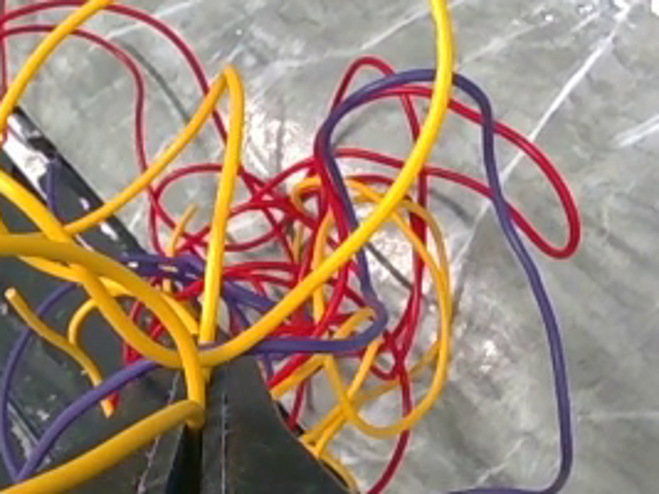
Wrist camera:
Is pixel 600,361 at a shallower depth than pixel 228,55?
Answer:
Yes
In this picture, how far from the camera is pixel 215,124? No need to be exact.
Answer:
~27 centimetres
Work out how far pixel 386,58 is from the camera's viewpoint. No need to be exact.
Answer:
~25 centimetres
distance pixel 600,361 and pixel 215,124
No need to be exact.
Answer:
~12 centimetres
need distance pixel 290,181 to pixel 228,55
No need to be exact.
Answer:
~4 centimetres
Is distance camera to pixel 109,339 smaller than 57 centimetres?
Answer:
Yes
